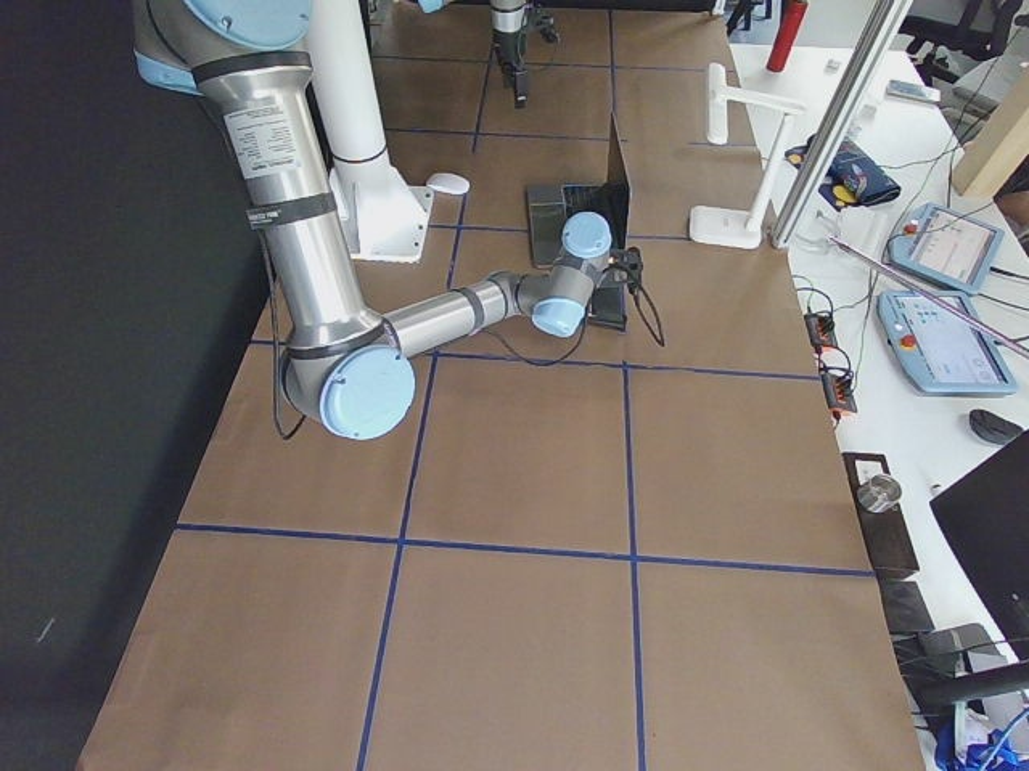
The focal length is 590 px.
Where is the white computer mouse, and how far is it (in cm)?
(452, 183), 154.7 cm
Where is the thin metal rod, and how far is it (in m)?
(897, 273), 1.508 m
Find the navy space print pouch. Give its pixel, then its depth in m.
(849, 180), 1.724 m
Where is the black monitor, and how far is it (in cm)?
(983, 518), 90.1 cm
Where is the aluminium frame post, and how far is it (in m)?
(872, 55), 1.053 m
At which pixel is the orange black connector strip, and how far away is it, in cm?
(840, 387), 128.3 cm
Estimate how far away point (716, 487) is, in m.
1.084
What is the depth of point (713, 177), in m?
1.610
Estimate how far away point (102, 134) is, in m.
0.888
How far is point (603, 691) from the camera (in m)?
0.892
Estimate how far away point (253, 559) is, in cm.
100.5
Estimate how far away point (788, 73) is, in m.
2.092
